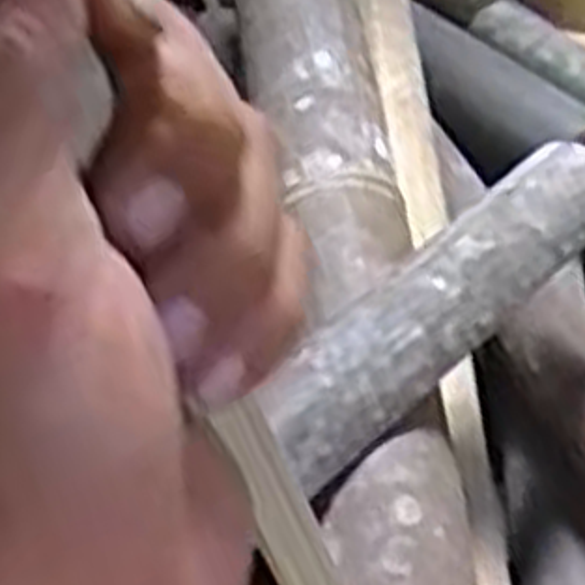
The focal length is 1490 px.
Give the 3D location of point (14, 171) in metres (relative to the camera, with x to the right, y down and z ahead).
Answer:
(-0.042, -0.019, 0.229)

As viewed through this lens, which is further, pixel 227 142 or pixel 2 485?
pixel 227 142

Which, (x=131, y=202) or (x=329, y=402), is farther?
(x=329, y=402)

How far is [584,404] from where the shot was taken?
0.82 metres

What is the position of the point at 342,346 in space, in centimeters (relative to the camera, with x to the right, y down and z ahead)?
(2.5, 2.6, 72.9)

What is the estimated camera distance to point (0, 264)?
22.3 cm

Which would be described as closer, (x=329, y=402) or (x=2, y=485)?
(x=2, y=485)

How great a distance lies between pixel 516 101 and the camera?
1.10 m

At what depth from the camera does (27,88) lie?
0.23 meters

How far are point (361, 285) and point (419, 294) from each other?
0.195ft

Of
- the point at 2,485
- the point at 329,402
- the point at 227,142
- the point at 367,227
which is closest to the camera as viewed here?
the point at 2,485

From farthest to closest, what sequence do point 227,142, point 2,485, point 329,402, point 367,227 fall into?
point 367,227 → point 329,402 → point 227,142 → point 2,485

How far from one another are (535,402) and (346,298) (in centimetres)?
14.2

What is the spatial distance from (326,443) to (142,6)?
0.47 metres

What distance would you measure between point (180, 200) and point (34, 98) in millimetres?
33

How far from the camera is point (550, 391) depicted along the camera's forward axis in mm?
853

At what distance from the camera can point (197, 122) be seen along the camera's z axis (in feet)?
0.83

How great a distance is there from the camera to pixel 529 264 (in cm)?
76.1

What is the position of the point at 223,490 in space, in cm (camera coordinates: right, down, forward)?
(-1.2, 3.5, 26.3)

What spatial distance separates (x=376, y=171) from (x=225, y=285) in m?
0.60

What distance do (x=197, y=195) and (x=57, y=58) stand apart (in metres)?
0.04

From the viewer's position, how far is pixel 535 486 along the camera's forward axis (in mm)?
868

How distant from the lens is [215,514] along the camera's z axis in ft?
0.85
